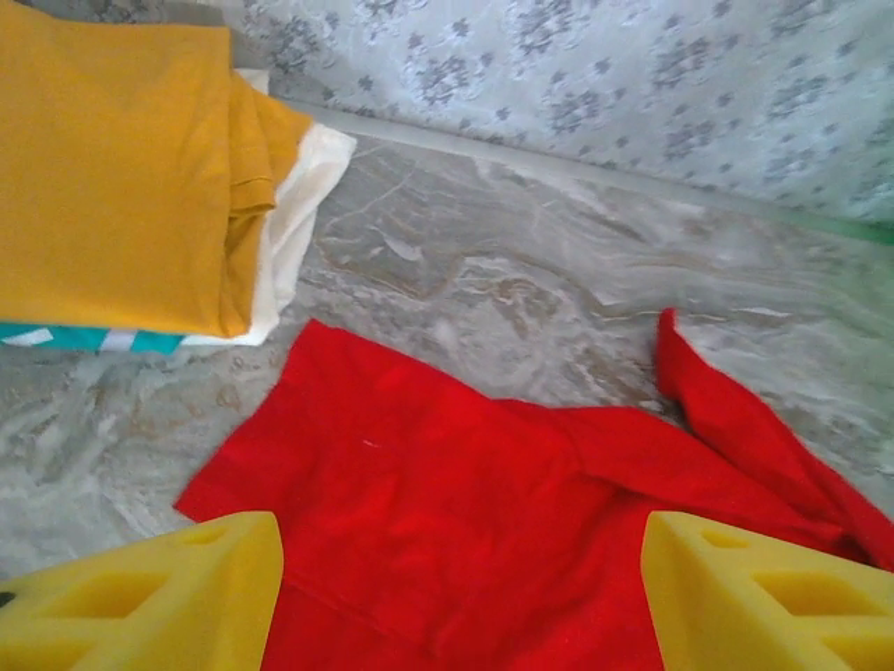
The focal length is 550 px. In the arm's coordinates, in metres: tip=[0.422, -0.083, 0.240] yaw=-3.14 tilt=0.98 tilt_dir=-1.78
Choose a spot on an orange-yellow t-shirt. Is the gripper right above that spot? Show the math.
Orange-yellow t-shirt: at (112, 154)
Where the gripper would land: (332, 605)
Gap right in the picture ~ -0.147 m
Gap up in the picture ~ 0.209 m
Picture right, in the arm's axes = (cos(yaw), sin(yaw)) = (cos(-3.14), sin(-3.14)) = (-1.000, -0.002)
Picture up, in the arm's axes = (-sin(yaw), cos(yaw)) = (0.002, -1.000)
Move = gap right * picture right + gap up * picture up = -0.147 * (-1.000, -0.002) + 0.209 * (0.002, -1.000) = (0.147, -0.209) m
Target = tip + move = (0.422, -0.083) + (0.147, -0.209) = (0.569, -0.292) m
Length of the move = sqrt(0.147**2 + (-0.209)**2) = 0.256 m
Lined up (within 0.02 m)? 0.256 >= 0.02, so no
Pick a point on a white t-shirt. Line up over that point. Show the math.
White t-shirt: at (301, 210)
Where the gripper would land: (332, 605)
Gap right in the picture ~ -0.049 m
Gap up in the picture ~ 0.233 m
Picture right, in the arm's axes = (cos(yaw), sin(yaw)) = (cos(-3.14), sin(-3.14)) = (-1.000, -0.002)
Picture up, in the arm's axes = (-sin(yaw), cos(yaw)) = (0.002, -1.000)
Move = gap right * picture right + gap up * picture up = -0.049 * (-1.000, -0.002) + 0.233 * (0.002, -1.000) = (0.049, -0.233) m
Target = tip + move = (0.422, -0.083) + (0.049, -0.233) = (0.471, -0.316) m
Length of the move = sqrt(0.049**2 + (-0.233)**2) = 0.238 m
Already lined up (within 0.02 m)? 0.238 >= 0.02, so no
